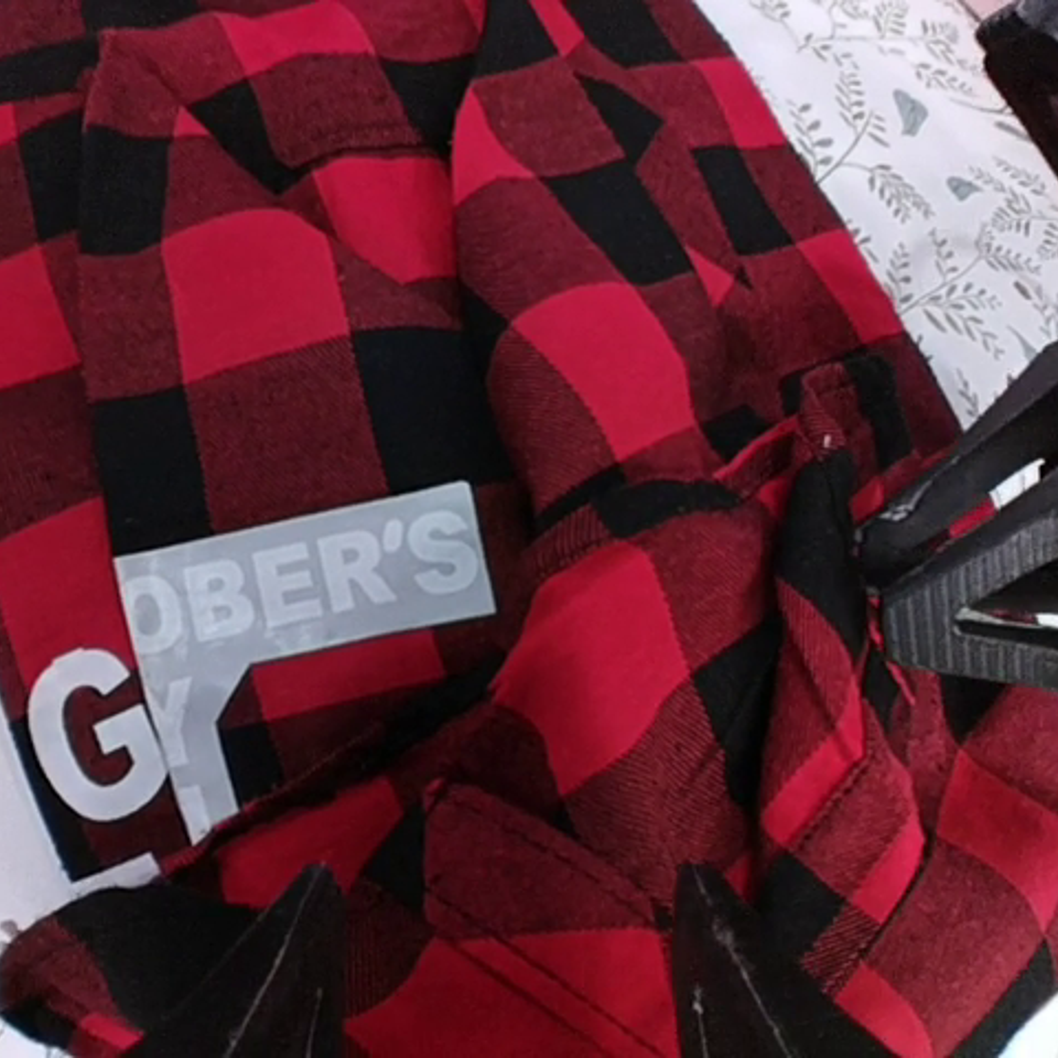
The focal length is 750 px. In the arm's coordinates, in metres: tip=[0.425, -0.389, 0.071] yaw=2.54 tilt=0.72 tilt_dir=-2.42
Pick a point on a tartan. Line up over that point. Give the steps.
Tartan: at (252, 263)
Where the gripper would land: (488, 874)
Error right in the image ≈ -0.048 m
Error up in the image ≈ 0.116 m
Image right, in the arm's axes = (cos(yaw), sin(yaw)) = (cos(2.54), sin(2.54)) = (-0.824, 0.566)
Image up, in the arm's axes = (-sin(yaw), cos(yaw)) = (-0.566, -0.824)
Move = error right * image right + error up * image up = -0.048 * (-0.824, 0.566) + 0.116 * (-0.566, -0.824) = (-0.026, -0.123) m
Target = tip + move = (0.425, -0.389) + (-0.026, -0.123) = (0.399, -0.512) m
Distance to move = sqrt((-0.026)^2 + (-0.123)^2) = 0.126 m
Lined up already (within 0.02 m)? 0.126 >= 0.02, so no
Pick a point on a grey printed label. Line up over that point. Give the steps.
Grey printed label: at (228, 605)
Where the gripper would land: (488, 874)
Error right in the image ≈ -0.048 m
Error up in the image ≈ 0.046 m
Image right, in the arm's axes = (cos(yaw), sin(yaw)) = (cos(2.54), sin(2.54)) = (-0.824, 0.566)
Image up, in the arm's axes = (-sin(yaw), cos(yaw)) = (-0.566, -0.824)
Move = error right * image right + error up * image up = -0.048 * (-0.824, 0.566) + 0.046 * (-0.566, -0.824) = (0.014, -0.065) m
Target = tip + move = (0.425, -0.389) + (0.014, -0.065) = (0.439, -0.454) m
Distance to move = sqrt(0.014^2 + (-0.065)^2) = 0.066 m
Lined up already (within 0.02 m)? 0.066 >= 0.02, so no
